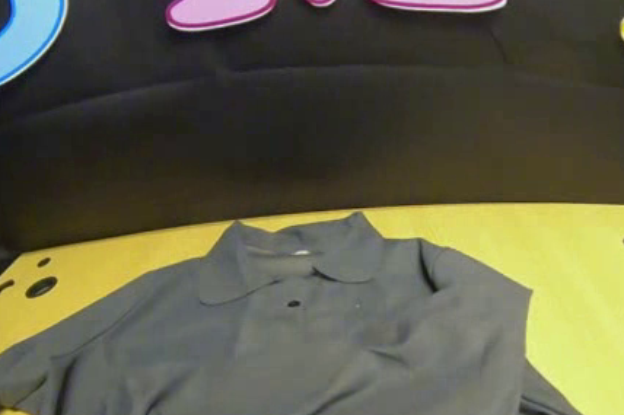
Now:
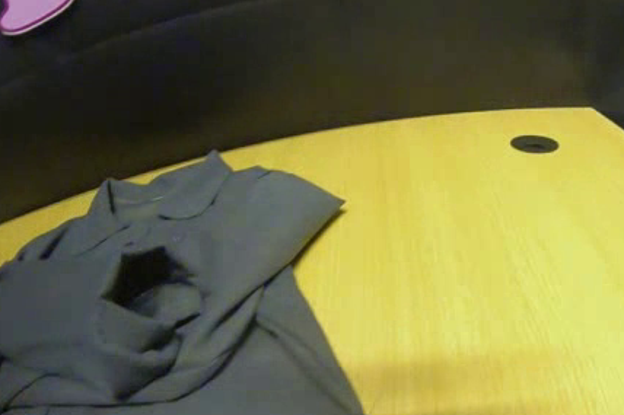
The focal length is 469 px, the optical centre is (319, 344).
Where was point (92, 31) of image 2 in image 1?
[270, 52]
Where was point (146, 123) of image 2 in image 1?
[280, 166]
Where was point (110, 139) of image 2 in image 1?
[232, 175]
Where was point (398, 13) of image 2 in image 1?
[551, 109]
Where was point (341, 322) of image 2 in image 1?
[580, 401]
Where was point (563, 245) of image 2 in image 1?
out of view
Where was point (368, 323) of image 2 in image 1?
[600, 402]
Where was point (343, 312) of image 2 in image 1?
[576, 392]
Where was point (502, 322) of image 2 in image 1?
out of view
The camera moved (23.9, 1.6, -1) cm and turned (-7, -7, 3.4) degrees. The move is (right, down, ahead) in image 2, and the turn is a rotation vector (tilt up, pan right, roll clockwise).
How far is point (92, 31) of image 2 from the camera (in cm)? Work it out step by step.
Same point in image 1: (270, 52)
Lens distortion: too large to triangulate
Depth ≈ 39.2 cm
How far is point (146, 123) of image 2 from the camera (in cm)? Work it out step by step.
Same point in image 1: (280, 166)
Lens distortion: too large to triangulate
Depth ≈ 55.2 cm
